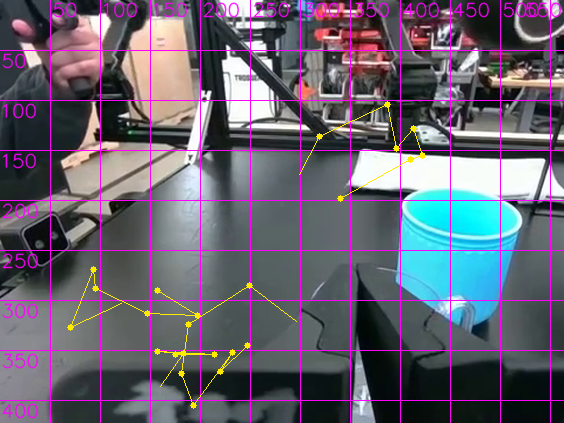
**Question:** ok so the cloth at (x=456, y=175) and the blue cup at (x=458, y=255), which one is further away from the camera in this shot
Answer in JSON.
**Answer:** {"answer": "cloth"}

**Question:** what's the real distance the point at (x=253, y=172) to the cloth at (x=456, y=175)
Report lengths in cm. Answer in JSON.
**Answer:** {"answer_cm": 32.3}

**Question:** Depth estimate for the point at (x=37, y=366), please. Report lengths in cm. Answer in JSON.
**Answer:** {"answer_cm": 29.7}

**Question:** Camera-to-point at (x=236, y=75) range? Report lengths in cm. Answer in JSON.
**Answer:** {"answer_cm": 350.1}

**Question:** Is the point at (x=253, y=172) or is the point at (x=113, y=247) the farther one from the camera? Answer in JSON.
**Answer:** {"answer": "point at (x=253, y=172)"}

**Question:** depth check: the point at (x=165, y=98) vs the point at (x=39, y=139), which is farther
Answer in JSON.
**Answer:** {"answer": "point at (x=165, y=98)"}

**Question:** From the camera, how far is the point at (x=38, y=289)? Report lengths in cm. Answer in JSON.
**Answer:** {"answer_cm": 38.1}

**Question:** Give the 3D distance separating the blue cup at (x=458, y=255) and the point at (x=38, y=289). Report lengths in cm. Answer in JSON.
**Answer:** {"answer_cm": 37.9}

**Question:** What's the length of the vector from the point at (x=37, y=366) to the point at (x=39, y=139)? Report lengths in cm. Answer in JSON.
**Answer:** {"answer_cm": 33.0}

